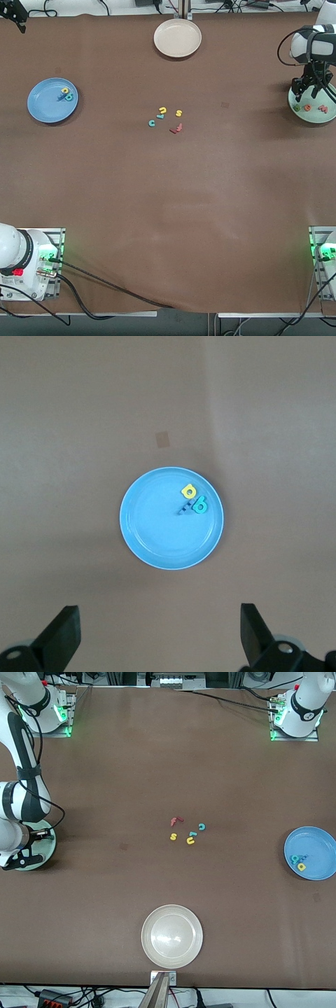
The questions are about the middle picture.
Do we move right or left to line up with the blue plate at column 156, row 539? left
What's the along-axis gap between the gripper tips and the blue plate at column 156, row 539? (in centimeters) Number only. 37.3
